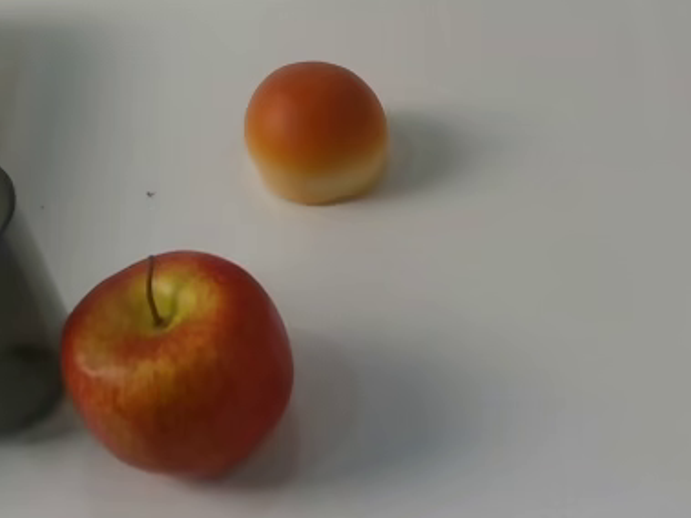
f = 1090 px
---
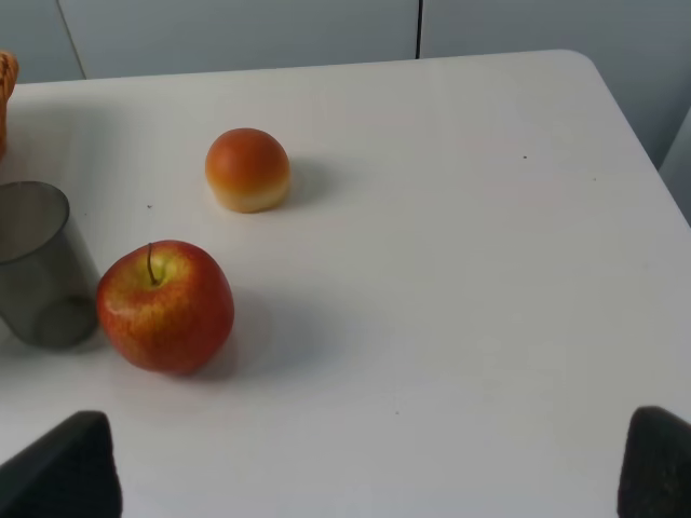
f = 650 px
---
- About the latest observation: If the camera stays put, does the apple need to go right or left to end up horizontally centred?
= right
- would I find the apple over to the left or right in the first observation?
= left
